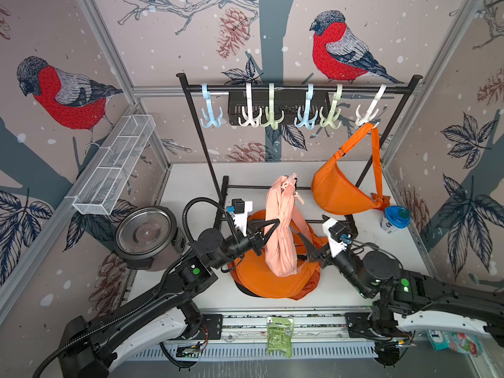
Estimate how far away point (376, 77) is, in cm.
93.8
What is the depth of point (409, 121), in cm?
104.8
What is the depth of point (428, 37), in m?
0.83
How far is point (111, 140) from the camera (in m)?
0.81
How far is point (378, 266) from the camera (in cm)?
44.3
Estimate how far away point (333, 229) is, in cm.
49.1
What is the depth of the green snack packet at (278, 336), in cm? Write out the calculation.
Endpoints: (266, 336), (291, 337)
Actual size ~ 8.0 cm
Size in the image = sqrt((291 - 266)**2 + (337 - 336)**2) = 25 px
Focal length ~ 230 px
Depth = focal length * actual size / size in the image = 230 * 8.0 / 25 = 73.6 cm
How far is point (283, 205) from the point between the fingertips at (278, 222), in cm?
4.9
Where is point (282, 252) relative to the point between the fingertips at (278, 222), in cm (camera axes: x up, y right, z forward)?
-8.1, 1.0, -1.2
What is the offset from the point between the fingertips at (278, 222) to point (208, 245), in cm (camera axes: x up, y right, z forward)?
-2.8, -16.3, -13.4
